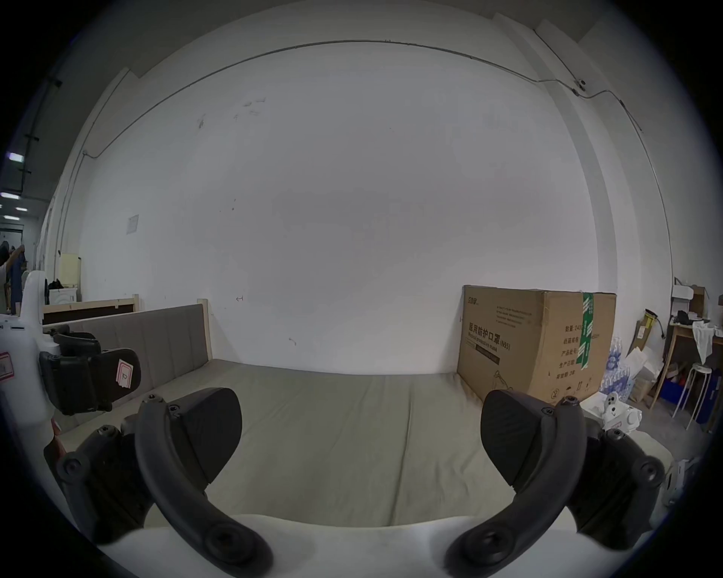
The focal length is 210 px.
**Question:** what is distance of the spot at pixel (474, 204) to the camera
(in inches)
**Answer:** ~40.7 inches

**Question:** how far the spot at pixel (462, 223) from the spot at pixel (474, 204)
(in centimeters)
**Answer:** ~14.9 centimeters

